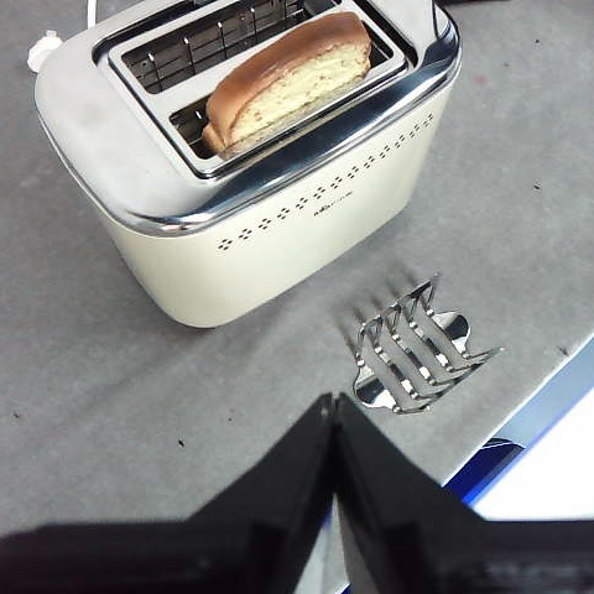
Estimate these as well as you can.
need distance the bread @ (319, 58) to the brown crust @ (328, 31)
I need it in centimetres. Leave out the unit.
1.4

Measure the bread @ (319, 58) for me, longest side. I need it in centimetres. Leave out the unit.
10.1

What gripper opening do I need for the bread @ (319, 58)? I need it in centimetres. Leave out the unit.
3.8

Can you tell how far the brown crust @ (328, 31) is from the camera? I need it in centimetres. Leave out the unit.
30.3

